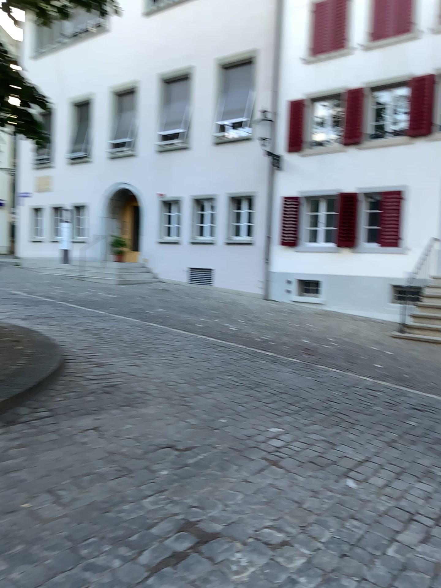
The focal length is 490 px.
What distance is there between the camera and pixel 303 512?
268 cm

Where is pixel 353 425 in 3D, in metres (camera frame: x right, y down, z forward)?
(1.21, 1.24, 4.43)

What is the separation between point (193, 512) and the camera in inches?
101

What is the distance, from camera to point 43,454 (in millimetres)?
3016

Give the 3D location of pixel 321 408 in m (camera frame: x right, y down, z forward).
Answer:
(1.00, 1.19, 4.82)

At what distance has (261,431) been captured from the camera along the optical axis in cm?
395

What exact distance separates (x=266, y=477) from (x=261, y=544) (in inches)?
30.0

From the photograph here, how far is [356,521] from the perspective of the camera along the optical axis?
8.69ft

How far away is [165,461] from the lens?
3146mm

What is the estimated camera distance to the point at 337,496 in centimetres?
293

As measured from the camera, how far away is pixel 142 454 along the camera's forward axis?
10.5ft

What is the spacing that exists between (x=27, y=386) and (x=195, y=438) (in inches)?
60.6

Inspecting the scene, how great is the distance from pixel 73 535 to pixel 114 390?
2.28 meters

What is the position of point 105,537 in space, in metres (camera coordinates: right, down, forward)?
(-0.52, 1.14, 2.24)

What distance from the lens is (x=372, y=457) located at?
3666 mm
